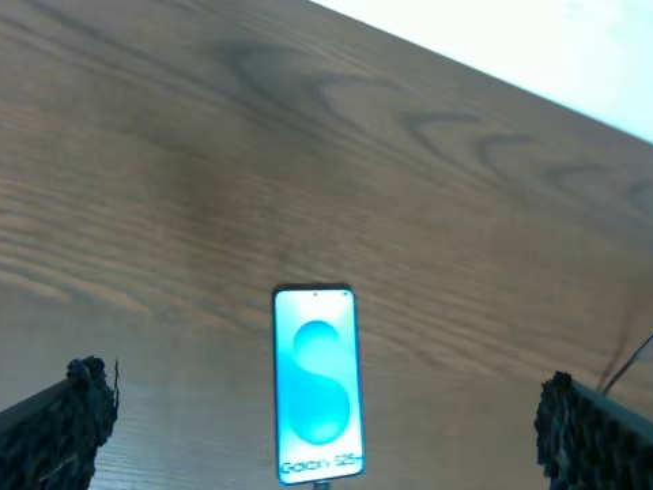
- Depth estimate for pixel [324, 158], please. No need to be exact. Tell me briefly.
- The depth of pixel [324, 158] is 43 cm.
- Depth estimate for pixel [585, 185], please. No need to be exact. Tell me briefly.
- The depth of pixel [585, 185] is 54 cm.
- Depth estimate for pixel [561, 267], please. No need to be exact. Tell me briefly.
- The depth of pixel [561, 267] is 50 cm.
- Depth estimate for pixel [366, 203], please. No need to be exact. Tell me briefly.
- The depth of pixel [366, 203] is 44 cm.
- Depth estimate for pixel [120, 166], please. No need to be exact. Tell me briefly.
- The depth of pixel [120, 166] is 37 cm.
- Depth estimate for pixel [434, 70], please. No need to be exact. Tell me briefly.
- The depth of pixel [434, 70] is 50 cm.
